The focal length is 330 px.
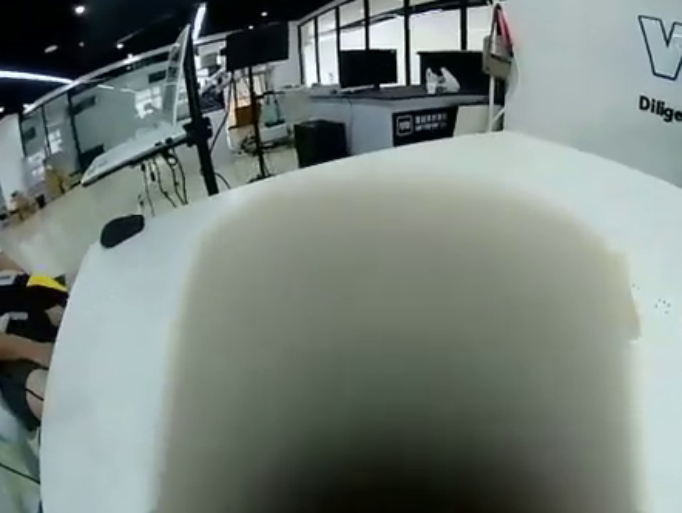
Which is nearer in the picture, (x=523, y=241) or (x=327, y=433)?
(x=327, y=433)

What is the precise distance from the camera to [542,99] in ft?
6.041

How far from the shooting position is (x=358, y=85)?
243.0 centimetres

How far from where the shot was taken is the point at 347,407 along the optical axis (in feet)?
0.619

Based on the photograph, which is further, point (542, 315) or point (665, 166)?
point (665, 166)

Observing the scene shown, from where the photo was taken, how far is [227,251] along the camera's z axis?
0.401m

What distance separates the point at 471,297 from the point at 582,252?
16.8cm

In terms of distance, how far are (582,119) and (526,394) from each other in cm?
248.6

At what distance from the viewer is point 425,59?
9.972 ft

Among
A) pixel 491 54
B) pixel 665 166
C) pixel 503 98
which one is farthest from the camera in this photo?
pixel 503 98

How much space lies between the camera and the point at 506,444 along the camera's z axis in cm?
14.5

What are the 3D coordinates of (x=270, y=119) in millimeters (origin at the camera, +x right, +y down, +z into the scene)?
(-1107, -2005, 4475)

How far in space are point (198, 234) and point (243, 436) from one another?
356 millimetres

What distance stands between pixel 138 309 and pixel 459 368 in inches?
13.25

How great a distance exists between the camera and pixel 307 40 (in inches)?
214.90

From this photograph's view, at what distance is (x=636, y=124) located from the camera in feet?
4.497

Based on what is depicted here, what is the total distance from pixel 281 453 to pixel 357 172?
537mm

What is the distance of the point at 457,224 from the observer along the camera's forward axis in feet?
1.259

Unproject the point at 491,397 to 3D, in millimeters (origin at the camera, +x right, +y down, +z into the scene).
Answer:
(91, 91, 174)

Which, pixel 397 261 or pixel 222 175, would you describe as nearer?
pixel 397 261

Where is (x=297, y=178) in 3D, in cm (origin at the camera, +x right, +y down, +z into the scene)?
(-8.9, -15.1, 62.0)

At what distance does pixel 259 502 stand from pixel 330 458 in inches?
1.97

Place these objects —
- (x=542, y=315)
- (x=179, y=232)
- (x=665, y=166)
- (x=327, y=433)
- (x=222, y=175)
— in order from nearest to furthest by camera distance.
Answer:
(x=327, y=433)
(x=542, y=315)
(x=179, y=232)
(x=665, y=166)
(x=222, y=175)
